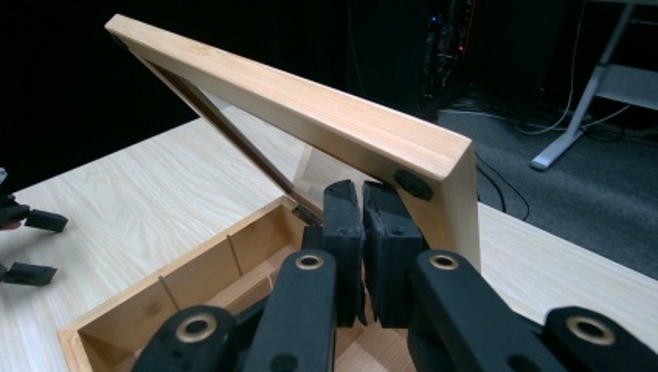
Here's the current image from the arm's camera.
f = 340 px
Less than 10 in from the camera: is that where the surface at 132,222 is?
No.
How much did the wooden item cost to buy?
I can't tell what it cost from a photo.
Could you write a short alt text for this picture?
A black robotic gripper reaches toward the raised lid of a wooden box with compartments on a pale table.
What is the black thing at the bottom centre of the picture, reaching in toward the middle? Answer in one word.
Gripper
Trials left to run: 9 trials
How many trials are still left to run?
There are 9 trials left to run.
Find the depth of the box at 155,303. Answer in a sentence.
The z-distance from the camera to the box at 155,303 is 12.1 in.
